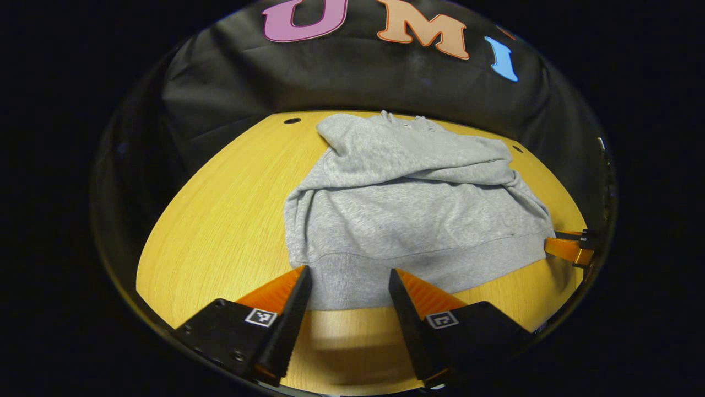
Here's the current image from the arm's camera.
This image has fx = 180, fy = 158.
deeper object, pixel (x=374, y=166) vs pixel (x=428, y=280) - Pixel (x=374, y=166)
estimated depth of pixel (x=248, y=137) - 38.1 centimeters
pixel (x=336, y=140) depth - 26.9 centimeters
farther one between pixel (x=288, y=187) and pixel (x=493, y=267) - Pixel (x=288, y=187)
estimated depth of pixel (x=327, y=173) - 23.2 centimeters
